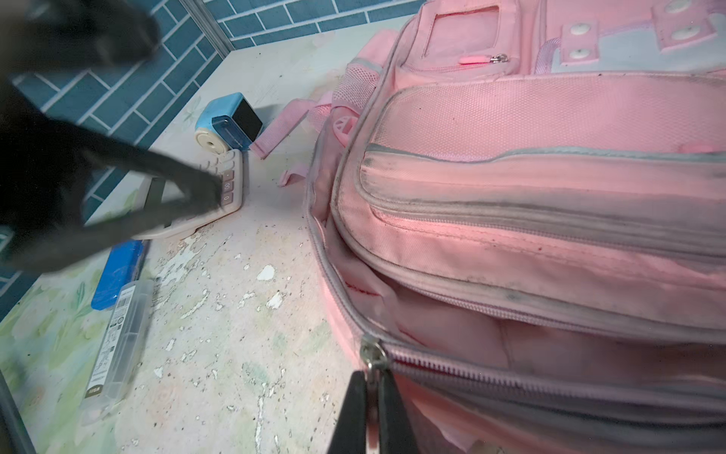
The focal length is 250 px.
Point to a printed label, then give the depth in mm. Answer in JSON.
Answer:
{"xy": [114, 336], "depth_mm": 284}

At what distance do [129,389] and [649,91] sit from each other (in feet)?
1.615

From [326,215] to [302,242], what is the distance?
0.120 meters

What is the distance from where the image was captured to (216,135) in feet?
1.248

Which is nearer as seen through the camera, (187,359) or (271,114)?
(187,359)

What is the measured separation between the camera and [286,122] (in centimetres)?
40.6

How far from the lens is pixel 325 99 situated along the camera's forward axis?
39.1 centimetres

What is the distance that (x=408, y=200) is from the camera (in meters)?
0.153

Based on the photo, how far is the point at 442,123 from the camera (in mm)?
189

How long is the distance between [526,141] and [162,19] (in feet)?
2.631

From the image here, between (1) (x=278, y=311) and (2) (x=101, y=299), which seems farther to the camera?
(2) (x=101, y=299)

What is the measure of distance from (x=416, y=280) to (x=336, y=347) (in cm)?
11.7

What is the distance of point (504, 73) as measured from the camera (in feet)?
0.680

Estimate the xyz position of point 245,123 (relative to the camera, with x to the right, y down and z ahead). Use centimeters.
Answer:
(-18.2, -15.7, 38.2)

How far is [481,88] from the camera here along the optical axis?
0.195m

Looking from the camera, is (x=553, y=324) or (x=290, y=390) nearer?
(x=553, y=324)

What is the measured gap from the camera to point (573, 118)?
157 millimetres

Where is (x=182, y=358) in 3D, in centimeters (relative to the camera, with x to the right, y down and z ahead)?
(-19.1, 11.9, 26.4)
